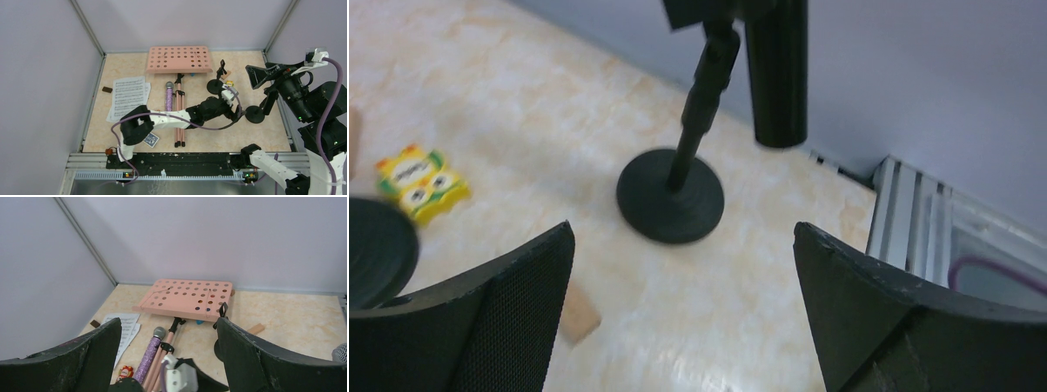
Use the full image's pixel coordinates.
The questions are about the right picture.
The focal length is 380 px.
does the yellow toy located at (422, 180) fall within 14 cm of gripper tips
No
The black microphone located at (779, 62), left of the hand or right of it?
right
